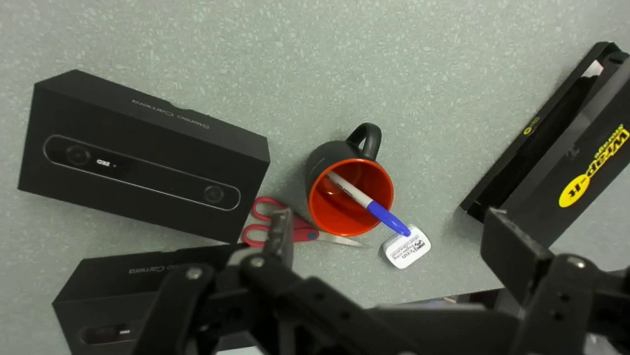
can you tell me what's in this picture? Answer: a robot gripper is over a grey speckled surface with a mug holding a marker, red-handled scissors, a small white item and several black boxes.
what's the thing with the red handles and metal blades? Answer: it's a pair of scissors.
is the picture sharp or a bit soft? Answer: a bit soft
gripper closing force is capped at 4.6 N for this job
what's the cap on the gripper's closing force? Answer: 4.6 N
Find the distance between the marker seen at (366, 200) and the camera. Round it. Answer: Roughly 0.37 m from the viewpoint.
